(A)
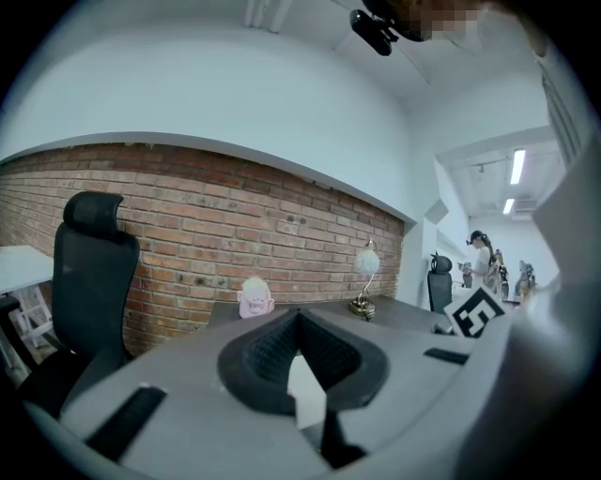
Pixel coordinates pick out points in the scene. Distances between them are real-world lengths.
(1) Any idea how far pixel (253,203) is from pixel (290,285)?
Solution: 0.450 m
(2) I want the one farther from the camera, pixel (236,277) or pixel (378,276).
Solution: pixel (378,276)
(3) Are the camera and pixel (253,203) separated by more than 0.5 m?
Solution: yes
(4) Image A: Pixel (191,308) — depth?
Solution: 0.513 m
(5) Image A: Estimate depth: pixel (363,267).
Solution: 0.656 m
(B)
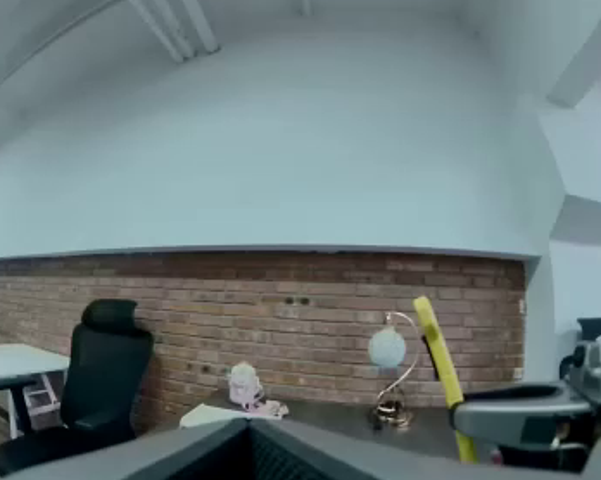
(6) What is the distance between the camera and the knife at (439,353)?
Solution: 0.192 m
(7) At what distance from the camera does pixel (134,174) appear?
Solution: 1.286 m
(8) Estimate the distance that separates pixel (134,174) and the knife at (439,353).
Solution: 1.577 m
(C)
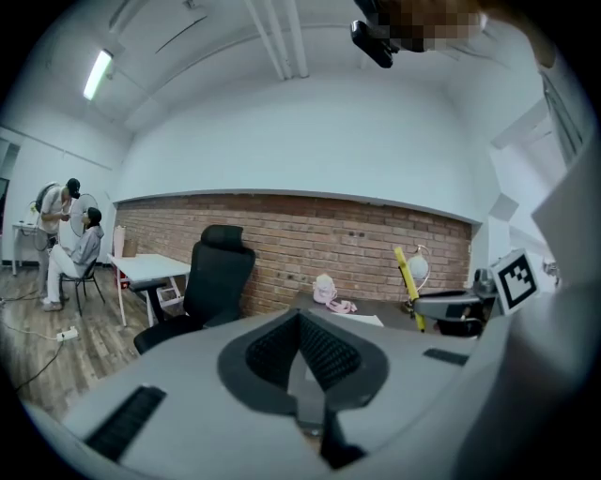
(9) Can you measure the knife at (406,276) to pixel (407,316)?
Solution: 0.691 m
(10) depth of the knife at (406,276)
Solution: 0.197 m
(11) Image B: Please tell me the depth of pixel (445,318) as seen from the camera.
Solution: 1.066 m
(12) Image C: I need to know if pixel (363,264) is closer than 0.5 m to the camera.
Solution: no
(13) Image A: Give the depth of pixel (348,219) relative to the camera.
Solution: 0.875 m
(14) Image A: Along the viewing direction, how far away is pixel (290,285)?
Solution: 0.711 m
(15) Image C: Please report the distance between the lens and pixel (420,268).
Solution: 0.640 m
